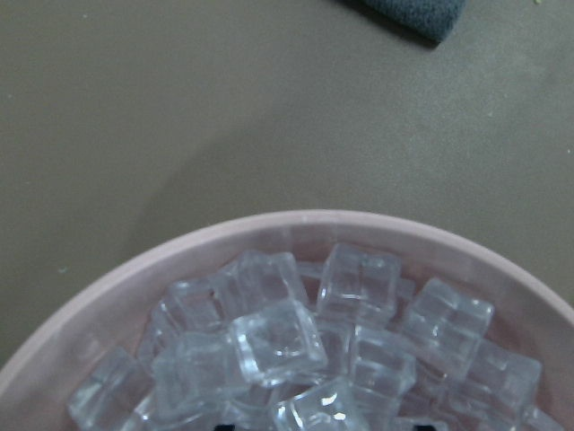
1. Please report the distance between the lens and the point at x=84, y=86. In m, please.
approximately 0.202 metres
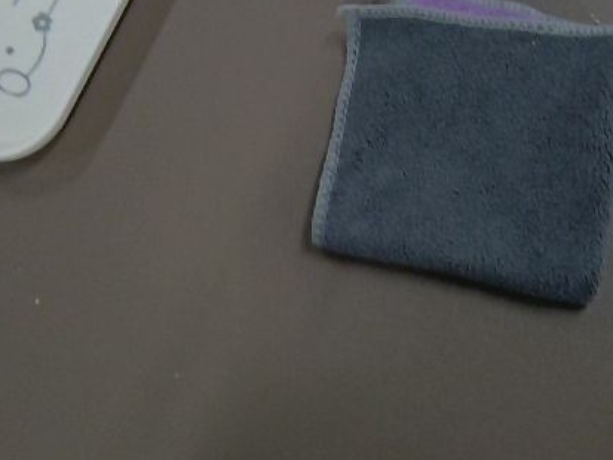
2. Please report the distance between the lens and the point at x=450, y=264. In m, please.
approximately 0.284 metres
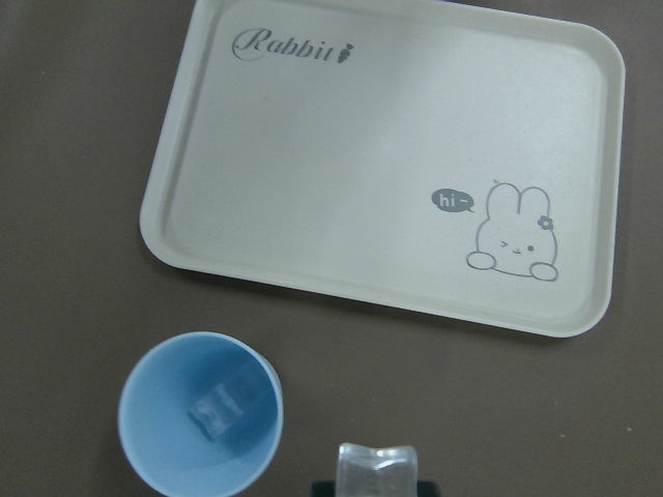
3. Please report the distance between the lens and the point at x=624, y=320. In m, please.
approximately 0.310 metres
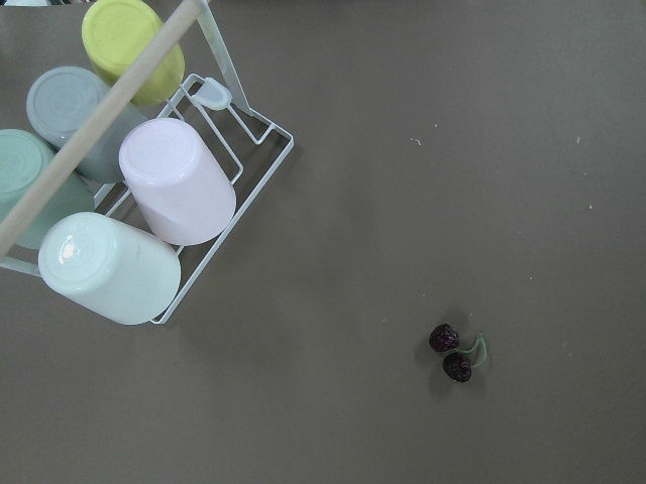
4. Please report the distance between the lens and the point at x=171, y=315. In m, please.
approximately 0.452 metres
